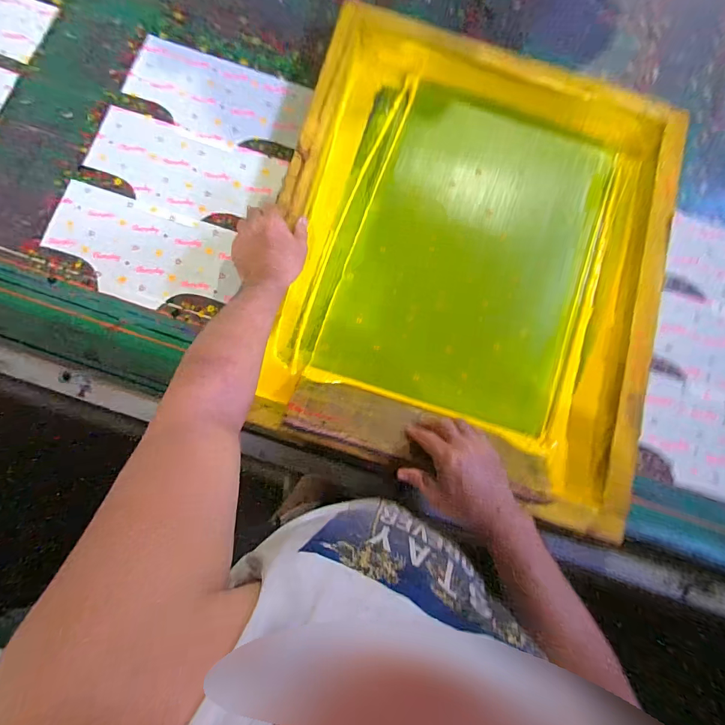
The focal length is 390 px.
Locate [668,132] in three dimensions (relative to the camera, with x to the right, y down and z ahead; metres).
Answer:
(0.518, -0.388, 0.666)

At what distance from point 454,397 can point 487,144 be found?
1.536 ft

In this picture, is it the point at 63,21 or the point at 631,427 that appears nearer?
the point at 631,427

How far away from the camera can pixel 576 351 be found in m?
0.66

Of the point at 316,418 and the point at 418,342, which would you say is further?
the point at 418,342

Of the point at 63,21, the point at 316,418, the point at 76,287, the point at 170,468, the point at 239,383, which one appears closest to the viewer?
the point at 170,468

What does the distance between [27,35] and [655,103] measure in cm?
109.4

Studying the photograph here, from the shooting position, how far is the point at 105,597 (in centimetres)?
24.5

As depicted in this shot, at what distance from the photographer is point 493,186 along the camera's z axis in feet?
2.32

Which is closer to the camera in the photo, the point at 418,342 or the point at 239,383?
the point at 239,383

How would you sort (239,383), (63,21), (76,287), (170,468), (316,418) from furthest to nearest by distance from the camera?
(63,21), (76,287), (316,418), (239,383), (170,468)

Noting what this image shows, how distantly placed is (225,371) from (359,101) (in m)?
0.58

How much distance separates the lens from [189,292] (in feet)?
2.11

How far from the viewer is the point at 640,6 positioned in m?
0.78

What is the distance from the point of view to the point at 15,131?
65.9 centimetres

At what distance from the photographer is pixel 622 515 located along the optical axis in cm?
57.1

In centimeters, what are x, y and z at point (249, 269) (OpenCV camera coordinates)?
(-16.1, -13.3, 56.3)

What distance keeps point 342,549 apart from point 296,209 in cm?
50.3

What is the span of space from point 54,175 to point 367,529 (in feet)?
2.43

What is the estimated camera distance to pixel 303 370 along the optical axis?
62.6cm

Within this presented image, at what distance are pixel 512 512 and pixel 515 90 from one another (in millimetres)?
710

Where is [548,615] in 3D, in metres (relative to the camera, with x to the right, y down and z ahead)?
(0.196, 0.266, 0.414)

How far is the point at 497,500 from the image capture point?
47.4cm
